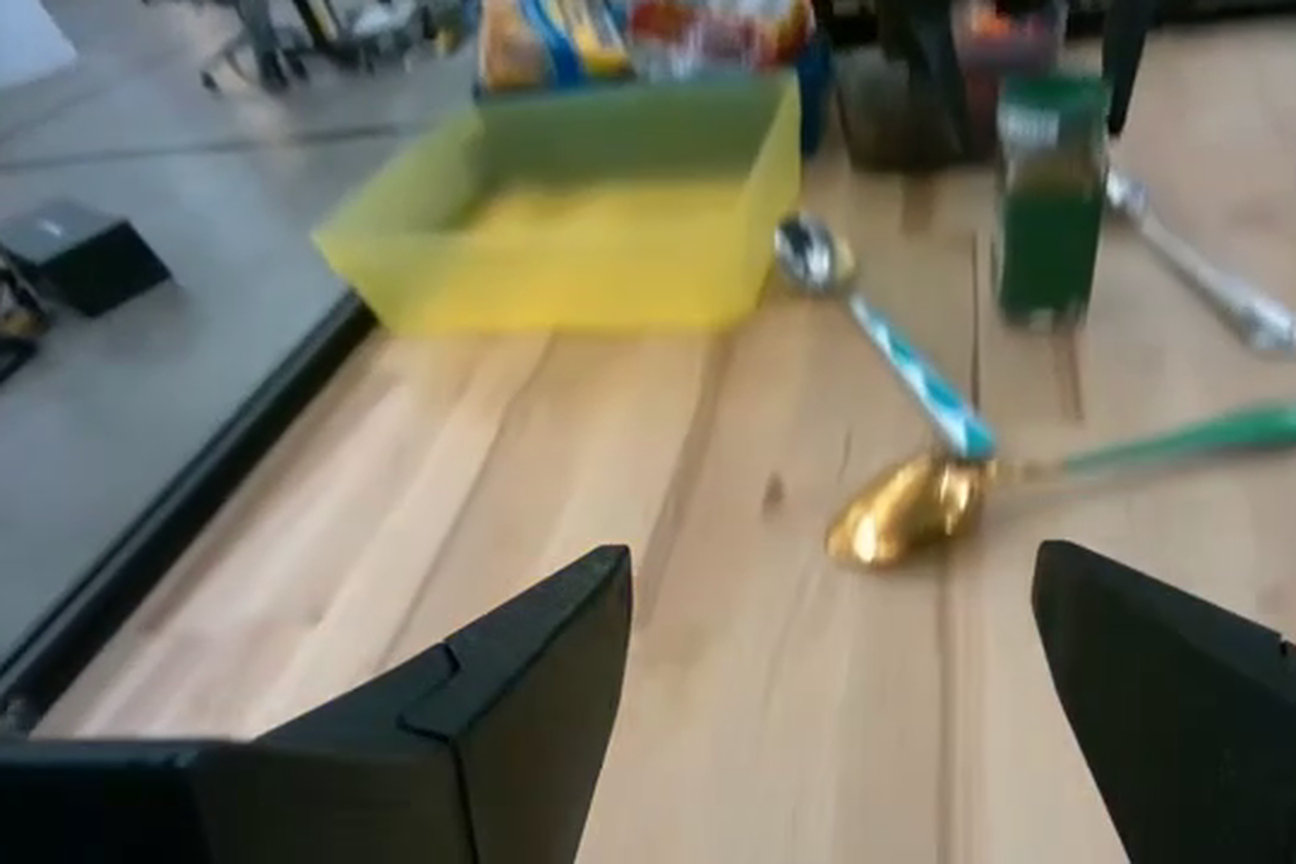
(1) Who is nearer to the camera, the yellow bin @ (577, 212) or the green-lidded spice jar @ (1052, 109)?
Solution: The green-lidded spice jar.
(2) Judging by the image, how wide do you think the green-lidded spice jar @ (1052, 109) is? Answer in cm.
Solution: 4.0 centimetres.
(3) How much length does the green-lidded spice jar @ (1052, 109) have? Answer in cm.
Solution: 11.3 centimetres.
